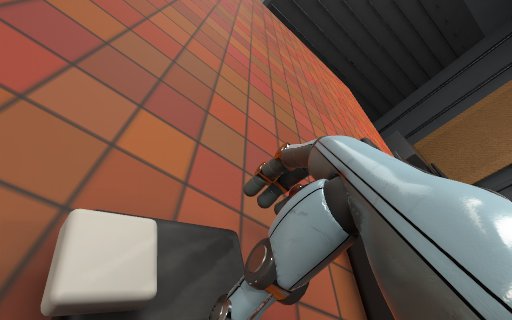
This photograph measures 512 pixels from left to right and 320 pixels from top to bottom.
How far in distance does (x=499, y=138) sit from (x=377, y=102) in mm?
2211

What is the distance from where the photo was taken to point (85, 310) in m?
0.13

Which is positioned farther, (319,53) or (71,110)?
(319,53)

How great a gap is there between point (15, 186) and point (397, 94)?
5.99m

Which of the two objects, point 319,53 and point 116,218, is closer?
point 116,218

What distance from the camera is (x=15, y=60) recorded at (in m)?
0.24

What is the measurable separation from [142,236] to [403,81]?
19.323 ft

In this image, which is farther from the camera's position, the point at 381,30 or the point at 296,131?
the point at 381,30

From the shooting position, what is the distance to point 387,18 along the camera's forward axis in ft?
14.25

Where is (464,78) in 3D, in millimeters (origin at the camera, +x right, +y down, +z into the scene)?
(3551, -1388, 4425)

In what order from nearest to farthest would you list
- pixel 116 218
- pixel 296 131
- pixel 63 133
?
1. pixel 116 218
2. pixel 63 133
3. pixel 296 131

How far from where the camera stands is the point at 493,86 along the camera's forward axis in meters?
3.96

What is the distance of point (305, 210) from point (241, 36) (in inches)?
34.65

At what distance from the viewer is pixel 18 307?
0.14 metres

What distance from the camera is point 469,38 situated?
4.54 m

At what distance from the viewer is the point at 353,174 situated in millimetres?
99

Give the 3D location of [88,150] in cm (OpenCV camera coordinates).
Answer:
(-15.0, -0.8, 23.2)

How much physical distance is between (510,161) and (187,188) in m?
4.32

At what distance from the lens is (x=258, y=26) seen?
3.953 ft

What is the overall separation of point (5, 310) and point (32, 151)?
0.11 metres

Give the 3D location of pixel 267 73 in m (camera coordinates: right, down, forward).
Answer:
(0.035, -0.266, 0.799)

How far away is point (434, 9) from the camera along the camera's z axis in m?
4.26

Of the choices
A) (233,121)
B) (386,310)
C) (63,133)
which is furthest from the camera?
(233,121)
